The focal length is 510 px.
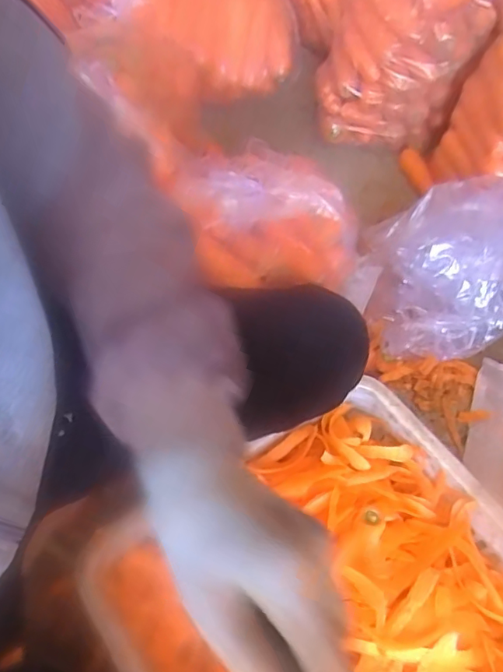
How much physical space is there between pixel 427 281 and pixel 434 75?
1.217 feet

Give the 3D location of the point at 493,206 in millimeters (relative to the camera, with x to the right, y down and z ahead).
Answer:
(394, -194, 900)

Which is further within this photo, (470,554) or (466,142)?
(466,142)

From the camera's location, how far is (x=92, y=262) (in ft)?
1.02

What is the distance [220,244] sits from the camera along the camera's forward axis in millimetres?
677

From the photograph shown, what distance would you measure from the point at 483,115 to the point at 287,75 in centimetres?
39.9

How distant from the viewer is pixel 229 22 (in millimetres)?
1110

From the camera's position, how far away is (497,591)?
46.4 centimetres

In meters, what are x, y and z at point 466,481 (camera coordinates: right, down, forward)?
(0.214, 0.152, 0.500)

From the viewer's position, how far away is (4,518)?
0.24m

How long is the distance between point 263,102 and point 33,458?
1.07m

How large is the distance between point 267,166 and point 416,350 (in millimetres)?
387

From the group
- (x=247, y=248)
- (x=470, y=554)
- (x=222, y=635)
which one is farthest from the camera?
(x=247, y=248)

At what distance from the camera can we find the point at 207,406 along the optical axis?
0.898ft

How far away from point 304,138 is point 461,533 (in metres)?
0.92

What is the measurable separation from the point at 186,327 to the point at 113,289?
53 mm

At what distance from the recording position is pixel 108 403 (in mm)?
267

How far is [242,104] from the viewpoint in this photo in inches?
46.66

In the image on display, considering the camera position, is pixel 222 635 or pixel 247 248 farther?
pixel 247 248

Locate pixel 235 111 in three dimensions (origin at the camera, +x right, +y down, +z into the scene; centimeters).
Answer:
(-3.9, -45.2, 119.6)

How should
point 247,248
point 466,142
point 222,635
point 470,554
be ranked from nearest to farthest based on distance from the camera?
point 222,635
point 470,554
point 247,248
point 466,142

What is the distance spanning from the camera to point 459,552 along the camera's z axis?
1.582 ft

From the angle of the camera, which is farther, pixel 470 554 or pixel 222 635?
pixel 470 554
